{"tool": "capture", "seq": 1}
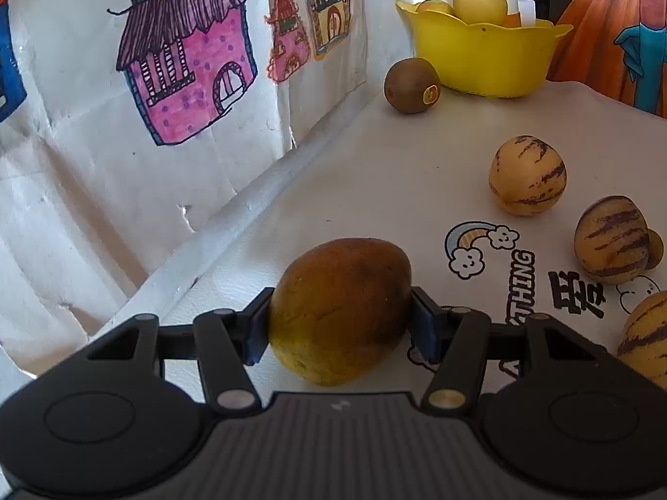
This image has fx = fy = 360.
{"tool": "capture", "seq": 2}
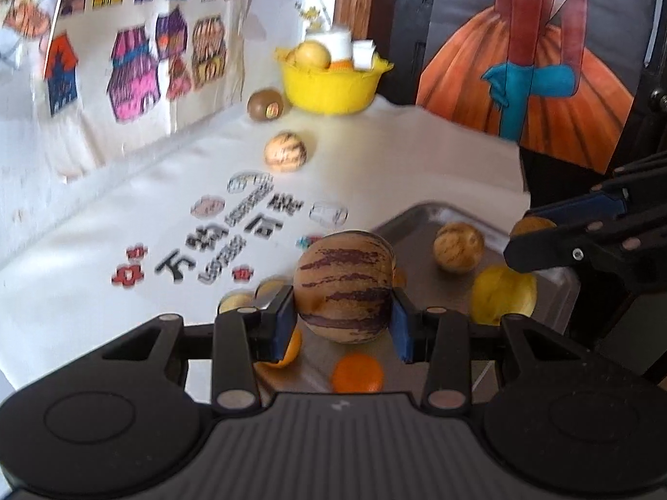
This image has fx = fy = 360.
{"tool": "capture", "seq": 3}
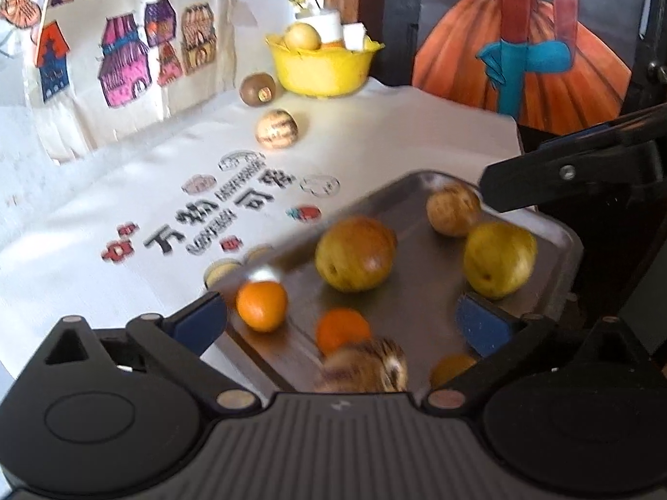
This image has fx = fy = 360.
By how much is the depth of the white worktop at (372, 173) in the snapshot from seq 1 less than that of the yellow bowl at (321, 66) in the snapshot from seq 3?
29.5 centimetres

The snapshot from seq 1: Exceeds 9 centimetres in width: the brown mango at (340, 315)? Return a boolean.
false

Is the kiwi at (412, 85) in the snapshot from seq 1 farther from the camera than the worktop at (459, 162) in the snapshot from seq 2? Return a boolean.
false

